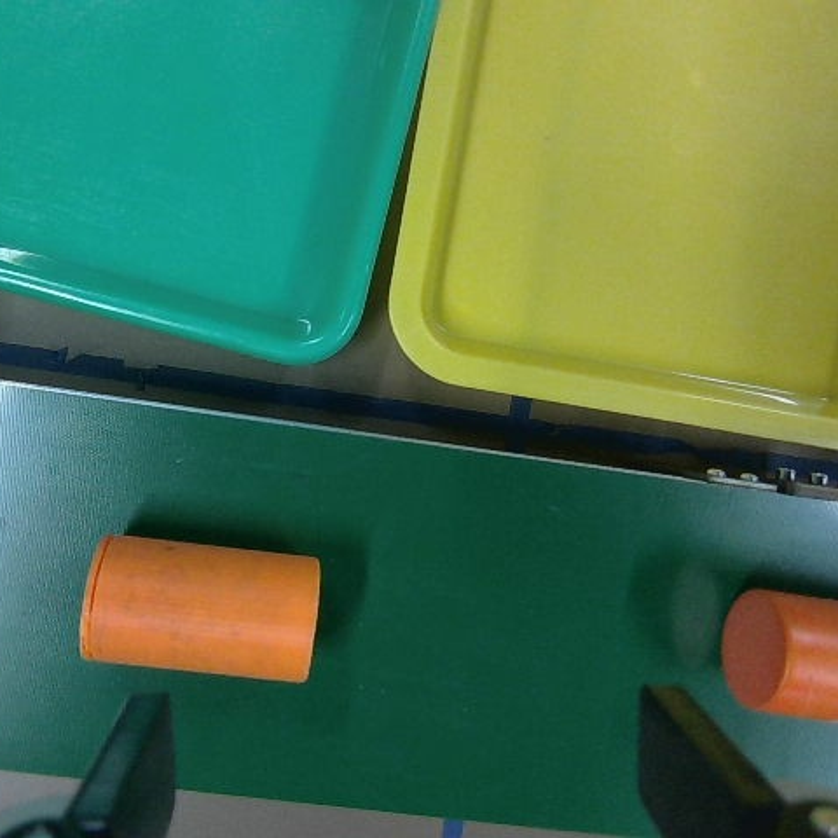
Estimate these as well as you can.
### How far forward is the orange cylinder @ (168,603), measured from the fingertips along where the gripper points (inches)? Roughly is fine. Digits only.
5

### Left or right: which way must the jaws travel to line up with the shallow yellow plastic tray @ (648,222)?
right

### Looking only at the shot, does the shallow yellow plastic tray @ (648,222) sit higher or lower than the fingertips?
higher

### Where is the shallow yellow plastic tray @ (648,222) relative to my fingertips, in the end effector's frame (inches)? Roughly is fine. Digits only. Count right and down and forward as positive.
[5, -5, 10]

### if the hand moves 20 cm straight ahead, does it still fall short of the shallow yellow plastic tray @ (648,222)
yes

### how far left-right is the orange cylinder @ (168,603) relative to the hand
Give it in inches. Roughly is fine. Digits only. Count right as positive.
-3

